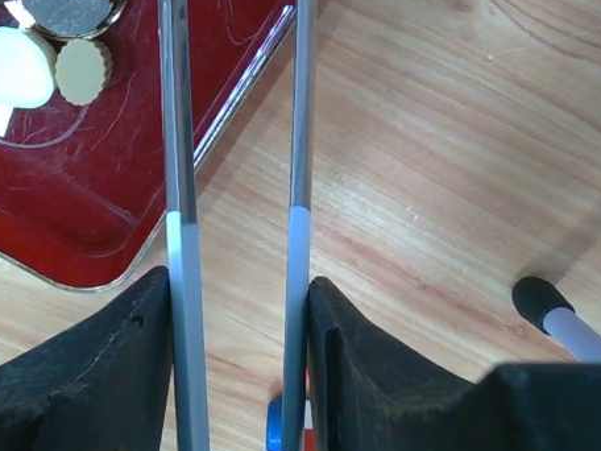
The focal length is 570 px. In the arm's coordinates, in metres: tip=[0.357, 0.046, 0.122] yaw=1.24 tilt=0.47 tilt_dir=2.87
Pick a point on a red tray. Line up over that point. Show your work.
Red tray: pixel (48, 190)
Going straight down, the gripper lands at: (258, 157)
Gap right in the image ~ -0.096 m
Gap up in the image ~ -0.015 m
Image right, in the arm's axes = (cos(yaw), sin(yaw)) = (cos(1.24), sin(1.24)) = (0.325, 0.946)
Image up, in the arm's axes = (-sin(yaw), cos(yaw)) = (-0.946, 0.325)
Move = gap right * image right + gap up * image up = -0.096 * (0.325, 0.946) + (-0.015) * (-0.946, 0.325) = (-0.017, -0.096) m
Target = tip + move = (0.357, 0.046) + (-0.017, -0.096) = (0.340, -0.050) m
Length of the move = sqrt((-0.017)**2 + (-0.096)**2) = 0.097 m
Lined up already (within 0.02 m)? 0.097 >= 0.02, so no
